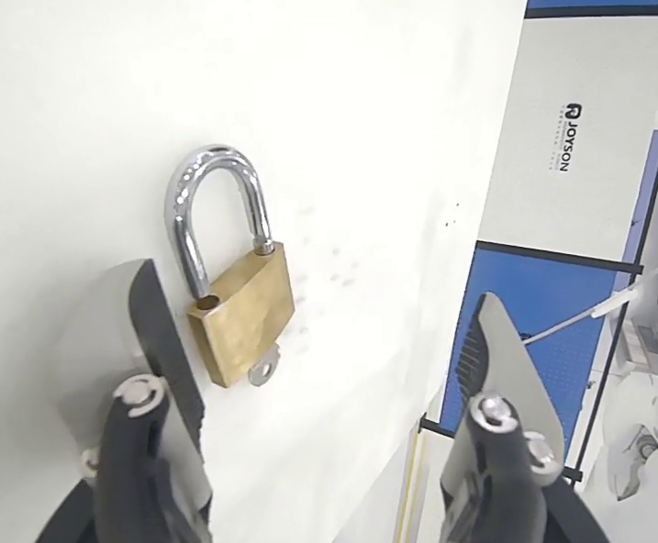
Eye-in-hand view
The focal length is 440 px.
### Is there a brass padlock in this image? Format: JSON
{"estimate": true}

